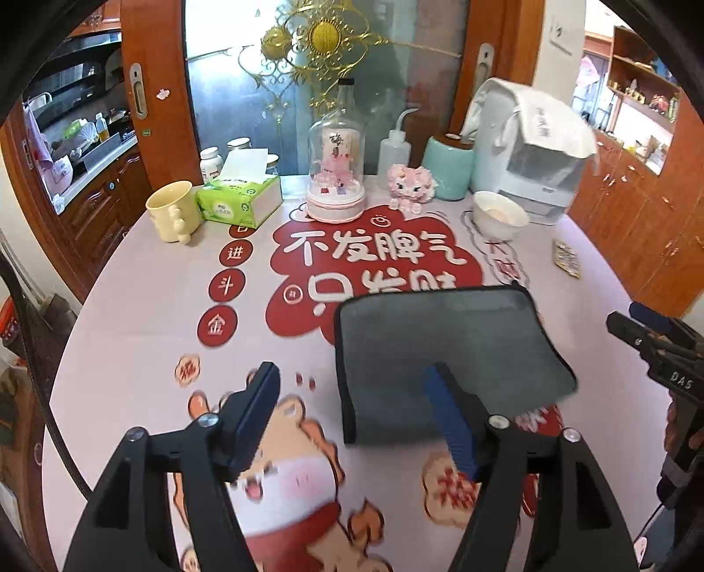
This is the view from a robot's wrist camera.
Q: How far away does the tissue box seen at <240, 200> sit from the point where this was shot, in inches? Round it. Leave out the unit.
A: 15
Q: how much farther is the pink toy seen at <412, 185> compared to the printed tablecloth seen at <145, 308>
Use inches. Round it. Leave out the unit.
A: 5
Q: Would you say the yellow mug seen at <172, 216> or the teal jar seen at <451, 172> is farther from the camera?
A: teal jar
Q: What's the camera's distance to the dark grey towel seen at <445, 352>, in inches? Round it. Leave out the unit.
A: 11
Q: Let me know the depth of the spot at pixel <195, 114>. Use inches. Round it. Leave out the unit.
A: 17
